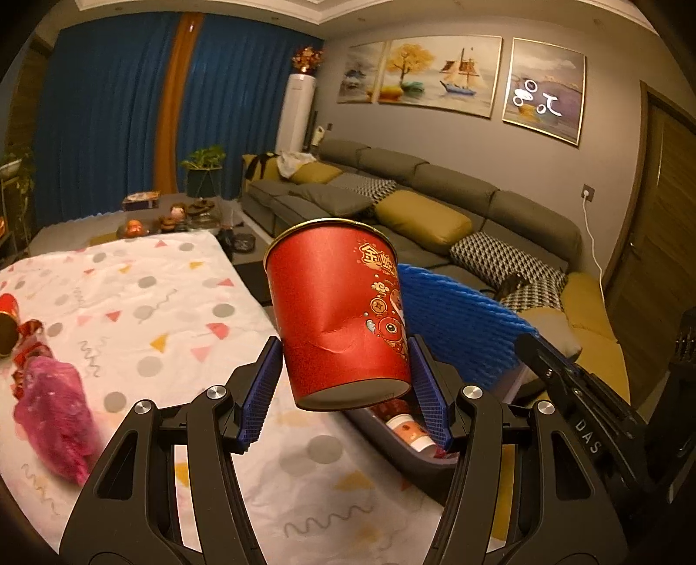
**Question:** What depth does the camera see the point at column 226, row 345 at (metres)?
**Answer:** 0.28 m

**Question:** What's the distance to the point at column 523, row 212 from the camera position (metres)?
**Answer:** 1.33 m

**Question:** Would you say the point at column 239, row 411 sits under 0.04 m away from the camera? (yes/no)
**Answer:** no

